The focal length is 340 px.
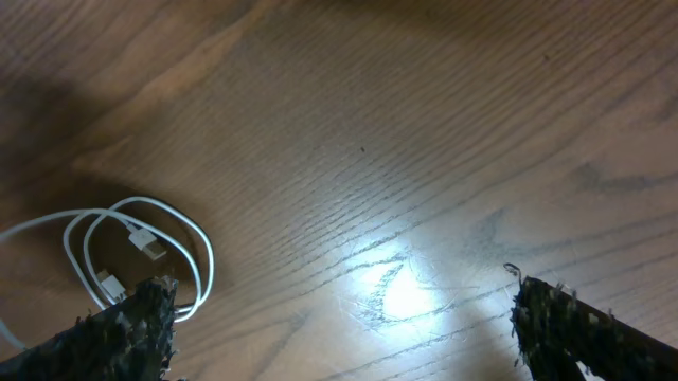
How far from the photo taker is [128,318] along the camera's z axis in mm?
76

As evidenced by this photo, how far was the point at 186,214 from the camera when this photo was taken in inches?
10.02

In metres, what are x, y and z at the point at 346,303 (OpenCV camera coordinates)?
(0.008, 0.086, 0.259)

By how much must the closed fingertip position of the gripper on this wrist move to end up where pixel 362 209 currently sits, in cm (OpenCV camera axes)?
(1.9, -2.1, 14.2)

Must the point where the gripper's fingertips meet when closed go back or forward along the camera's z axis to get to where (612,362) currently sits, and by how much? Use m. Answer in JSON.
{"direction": "back", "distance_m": 0.032}

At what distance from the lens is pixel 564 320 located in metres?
0.076

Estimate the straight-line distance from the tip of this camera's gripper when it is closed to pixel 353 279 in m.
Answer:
0.161

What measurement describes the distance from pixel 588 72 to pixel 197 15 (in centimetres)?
23.8

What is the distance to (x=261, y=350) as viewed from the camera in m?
0.281

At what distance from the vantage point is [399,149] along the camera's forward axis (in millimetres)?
223

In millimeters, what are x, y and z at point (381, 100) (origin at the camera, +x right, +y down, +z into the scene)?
(29, -56, 216)

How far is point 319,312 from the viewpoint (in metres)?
0.264

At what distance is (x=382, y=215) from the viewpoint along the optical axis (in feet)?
0.775

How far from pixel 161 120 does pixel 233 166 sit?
0.059 m

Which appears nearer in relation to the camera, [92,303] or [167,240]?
[167,240]

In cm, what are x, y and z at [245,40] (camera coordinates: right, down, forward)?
(-5.7, -9.4, 21.6)

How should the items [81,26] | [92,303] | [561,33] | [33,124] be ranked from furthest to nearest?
[92,303] → [33,124] → [81,26] → [561,33]

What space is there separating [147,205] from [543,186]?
0.277 m

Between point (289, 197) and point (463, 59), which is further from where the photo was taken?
point (289, 197)

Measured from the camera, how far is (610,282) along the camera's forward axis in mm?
229

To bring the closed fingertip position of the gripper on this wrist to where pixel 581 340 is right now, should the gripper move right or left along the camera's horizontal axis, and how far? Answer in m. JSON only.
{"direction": "right", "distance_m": 0.051}

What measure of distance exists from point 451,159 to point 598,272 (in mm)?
127

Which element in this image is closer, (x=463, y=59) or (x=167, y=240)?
(x=463, y=59)

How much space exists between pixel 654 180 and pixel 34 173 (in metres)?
0.429

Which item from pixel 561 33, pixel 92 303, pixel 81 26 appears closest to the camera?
pixel 561 33

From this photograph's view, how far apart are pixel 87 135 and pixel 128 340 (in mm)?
229

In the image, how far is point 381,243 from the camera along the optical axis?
24.2 centimetres
